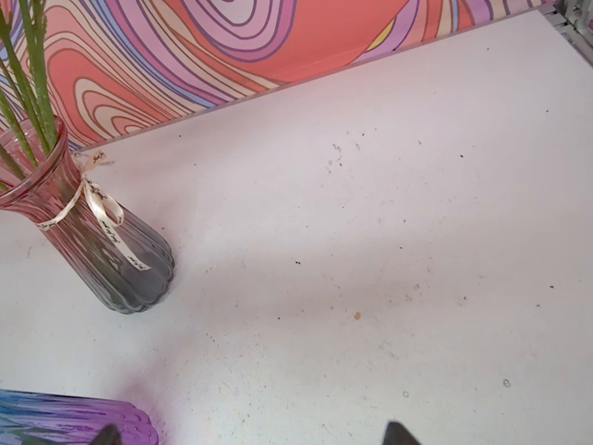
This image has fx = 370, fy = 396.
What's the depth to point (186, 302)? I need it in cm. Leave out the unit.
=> 42.7
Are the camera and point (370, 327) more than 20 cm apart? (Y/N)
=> Y.
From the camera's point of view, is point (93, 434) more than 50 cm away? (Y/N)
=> N.
